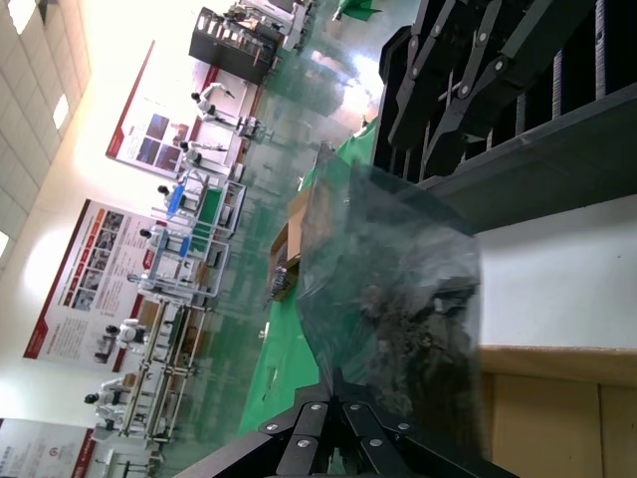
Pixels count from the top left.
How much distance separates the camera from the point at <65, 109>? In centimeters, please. Roughly 627.8 centimeters.
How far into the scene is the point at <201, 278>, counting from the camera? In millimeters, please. About 6418 millimeters.
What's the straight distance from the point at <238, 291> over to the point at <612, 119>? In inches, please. About 197.0 inches apart.
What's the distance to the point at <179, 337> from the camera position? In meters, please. 5.842 meters from the camera.
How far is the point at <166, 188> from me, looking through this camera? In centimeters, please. Roughly 627.1 centimeters from the viewpoint.
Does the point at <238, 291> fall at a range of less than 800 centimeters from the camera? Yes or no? yes
